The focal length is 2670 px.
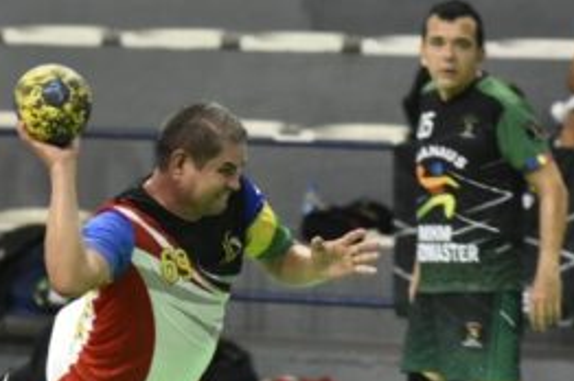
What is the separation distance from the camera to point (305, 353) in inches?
628

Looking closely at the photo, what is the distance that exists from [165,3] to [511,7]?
2610mm

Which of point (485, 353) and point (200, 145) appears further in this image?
point (485, 353)

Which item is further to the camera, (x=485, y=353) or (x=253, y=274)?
(x=253, y=274)

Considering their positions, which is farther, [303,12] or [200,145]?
[303,12]

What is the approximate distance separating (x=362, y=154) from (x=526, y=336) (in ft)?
5.89

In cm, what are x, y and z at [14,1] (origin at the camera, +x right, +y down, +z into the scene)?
(-204, -142, 2001)

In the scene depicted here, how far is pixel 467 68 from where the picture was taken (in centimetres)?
1026

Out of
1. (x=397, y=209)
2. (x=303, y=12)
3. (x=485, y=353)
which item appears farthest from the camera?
(x=303, y=12)

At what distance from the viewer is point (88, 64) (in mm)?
18921

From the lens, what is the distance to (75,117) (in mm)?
6920

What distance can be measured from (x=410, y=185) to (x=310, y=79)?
3667 mm

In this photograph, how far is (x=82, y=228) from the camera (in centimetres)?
740

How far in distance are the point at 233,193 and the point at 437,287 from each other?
2.61m

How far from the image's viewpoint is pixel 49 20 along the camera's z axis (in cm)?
1985

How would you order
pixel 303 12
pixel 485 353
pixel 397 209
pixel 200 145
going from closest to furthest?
pixel 200 145 < pixel 485 353 < pixel 397 209 < pixel 303 12

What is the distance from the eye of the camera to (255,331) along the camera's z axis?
1679 centimetres

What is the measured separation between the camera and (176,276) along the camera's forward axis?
769 cm

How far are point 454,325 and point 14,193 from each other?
818 cm

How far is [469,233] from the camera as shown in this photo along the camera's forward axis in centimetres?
1032

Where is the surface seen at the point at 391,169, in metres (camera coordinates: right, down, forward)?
(0.66, -0.13, 17.08)

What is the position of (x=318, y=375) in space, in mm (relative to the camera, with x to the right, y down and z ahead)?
(189, 1099, 15856)

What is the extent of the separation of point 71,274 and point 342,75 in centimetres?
1138
